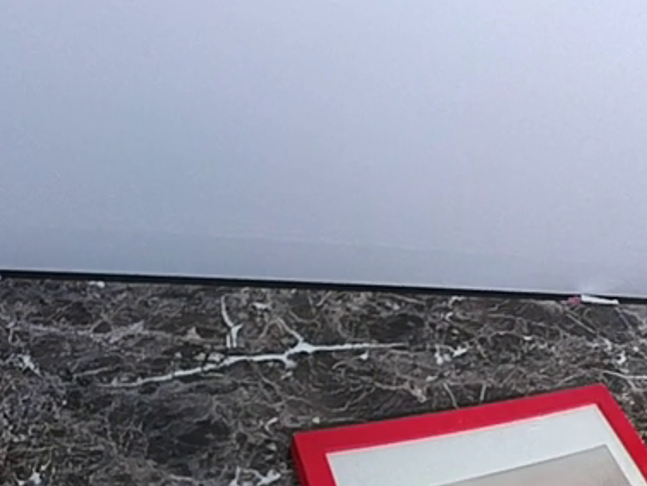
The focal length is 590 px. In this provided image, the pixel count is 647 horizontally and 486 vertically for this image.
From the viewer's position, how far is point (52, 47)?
0.459 m

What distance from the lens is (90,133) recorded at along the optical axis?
1.683 feet

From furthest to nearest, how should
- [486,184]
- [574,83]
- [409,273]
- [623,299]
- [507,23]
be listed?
[623,299], [409,273], [486,184], [574,83], [507,23]

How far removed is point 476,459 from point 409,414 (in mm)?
74

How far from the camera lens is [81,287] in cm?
55.6

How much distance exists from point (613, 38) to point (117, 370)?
583 millimetres

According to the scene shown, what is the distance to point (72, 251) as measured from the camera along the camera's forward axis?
1.898 ft

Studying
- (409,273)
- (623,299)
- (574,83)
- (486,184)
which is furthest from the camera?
(623,299)

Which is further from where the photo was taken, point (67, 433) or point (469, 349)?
point (469, 349)

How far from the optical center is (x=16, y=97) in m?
0.477

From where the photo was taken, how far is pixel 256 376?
1.659ft

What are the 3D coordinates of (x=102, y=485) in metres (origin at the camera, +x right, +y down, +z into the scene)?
(-0.162, 0.177, 0.385)

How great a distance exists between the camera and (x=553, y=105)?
0.577 m

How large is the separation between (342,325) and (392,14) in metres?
0.301

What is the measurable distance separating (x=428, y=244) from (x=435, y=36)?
23.5cm

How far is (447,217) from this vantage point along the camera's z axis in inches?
25.01

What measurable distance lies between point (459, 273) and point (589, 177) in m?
0.194

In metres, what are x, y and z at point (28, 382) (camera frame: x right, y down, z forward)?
(-0.250, 0.115, 0.446)

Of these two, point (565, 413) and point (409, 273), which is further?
point (409, 273)

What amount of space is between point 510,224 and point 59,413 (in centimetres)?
51.0

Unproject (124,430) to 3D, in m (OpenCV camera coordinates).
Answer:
(-0.157, 0.147, 0.431)

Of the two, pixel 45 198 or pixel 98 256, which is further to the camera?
pixel 98 256

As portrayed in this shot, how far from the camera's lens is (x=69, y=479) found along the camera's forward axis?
0.381 metres
